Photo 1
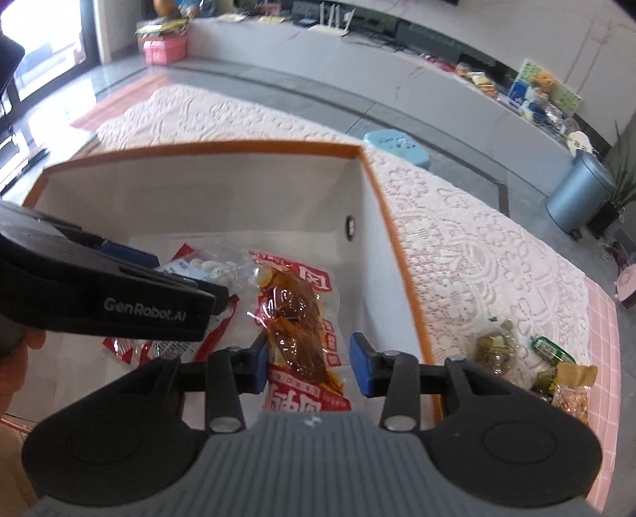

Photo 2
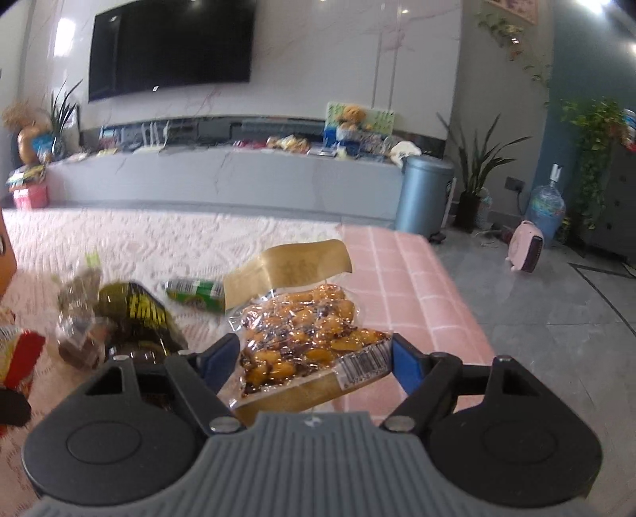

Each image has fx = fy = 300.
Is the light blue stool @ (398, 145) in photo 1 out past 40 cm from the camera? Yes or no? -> Yes.
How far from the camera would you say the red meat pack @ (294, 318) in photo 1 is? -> 13.9 cm.
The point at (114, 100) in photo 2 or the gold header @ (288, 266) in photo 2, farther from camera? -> The point at (114, 100) in photo 2.
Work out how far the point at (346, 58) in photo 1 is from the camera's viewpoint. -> 129.5 cm.
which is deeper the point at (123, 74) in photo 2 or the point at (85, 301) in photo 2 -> The point at (123, 74) in photo 2.
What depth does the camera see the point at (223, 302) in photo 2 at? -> 23.1 cm.
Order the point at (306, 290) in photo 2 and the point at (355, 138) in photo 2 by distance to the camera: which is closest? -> The point at (306, 290) in photo 2.
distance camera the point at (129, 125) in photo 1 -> 39.8 cm.
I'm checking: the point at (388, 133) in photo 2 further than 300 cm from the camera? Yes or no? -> No.
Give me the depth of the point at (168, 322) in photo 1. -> 10.6 cm.
